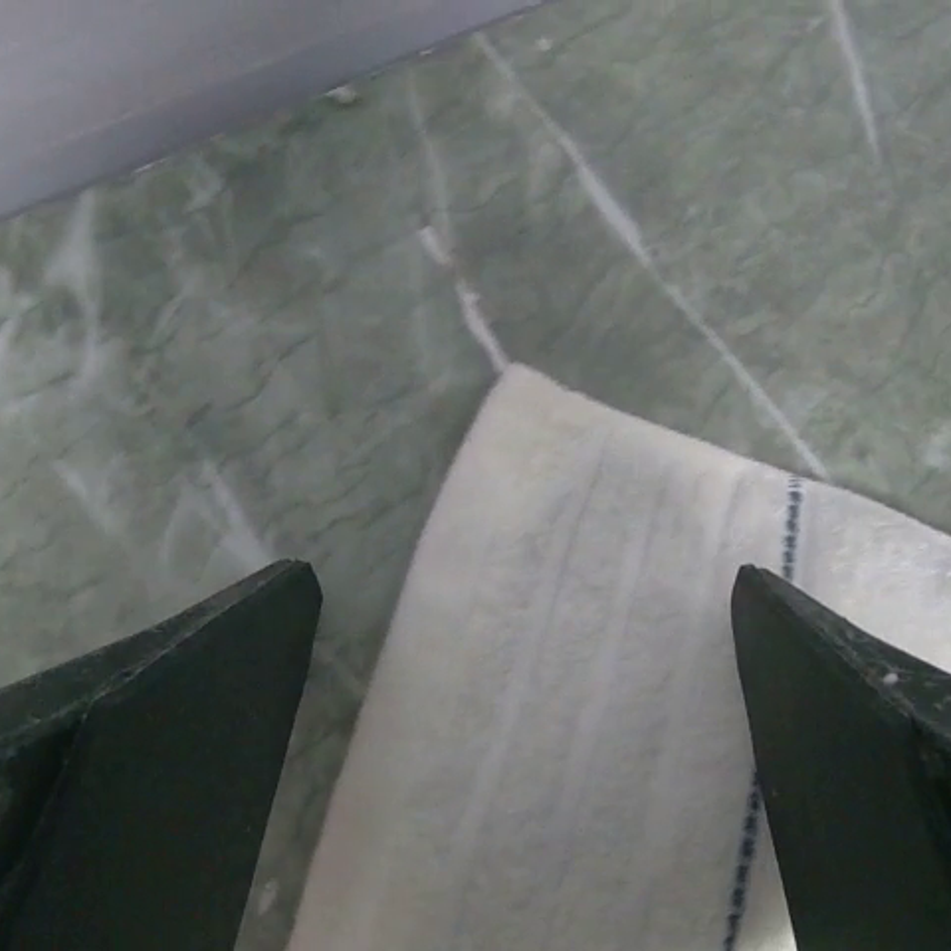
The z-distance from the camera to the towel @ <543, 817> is 6 inches.
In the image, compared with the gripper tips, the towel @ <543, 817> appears lower.
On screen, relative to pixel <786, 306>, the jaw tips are lower.
